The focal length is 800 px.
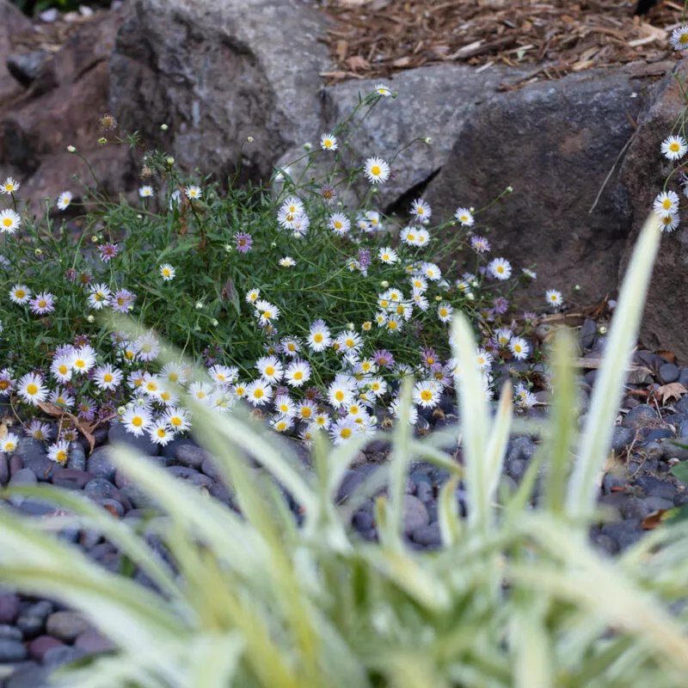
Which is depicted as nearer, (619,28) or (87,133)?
(619,28)

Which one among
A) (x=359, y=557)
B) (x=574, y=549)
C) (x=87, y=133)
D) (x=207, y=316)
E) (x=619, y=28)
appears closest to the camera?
(x=574, y=549)

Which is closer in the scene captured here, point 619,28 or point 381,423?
point 381,423

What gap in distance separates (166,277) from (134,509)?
645 mm

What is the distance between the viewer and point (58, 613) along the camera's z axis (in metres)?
1.32

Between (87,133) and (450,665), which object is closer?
(450,665)

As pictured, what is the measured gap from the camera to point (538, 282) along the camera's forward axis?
2881mm

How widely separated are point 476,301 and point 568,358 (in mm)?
1872

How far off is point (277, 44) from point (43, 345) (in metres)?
1.93

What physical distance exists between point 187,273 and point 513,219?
1.24m

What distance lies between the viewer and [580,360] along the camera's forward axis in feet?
8.18

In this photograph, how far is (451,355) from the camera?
2.43 metres

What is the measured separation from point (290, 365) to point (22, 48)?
4.28 meters

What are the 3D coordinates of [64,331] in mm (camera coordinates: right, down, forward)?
(-752, -34, 2156)

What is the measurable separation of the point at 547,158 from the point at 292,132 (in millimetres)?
1096

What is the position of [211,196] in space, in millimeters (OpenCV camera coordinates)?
(-386, -428, 2322)

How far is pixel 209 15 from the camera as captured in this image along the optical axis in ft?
11.7

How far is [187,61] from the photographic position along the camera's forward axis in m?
3.60

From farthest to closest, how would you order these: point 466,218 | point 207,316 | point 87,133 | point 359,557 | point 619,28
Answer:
point 87,133 → point 619,28 → point 466,218 → point 207,316 → point 359,557

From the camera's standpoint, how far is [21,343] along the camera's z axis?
209 centimetres

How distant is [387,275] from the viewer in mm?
2354

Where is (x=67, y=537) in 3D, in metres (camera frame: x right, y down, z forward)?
(-0.53, 0.37, 1.53)

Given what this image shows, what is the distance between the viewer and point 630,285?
1079 mm
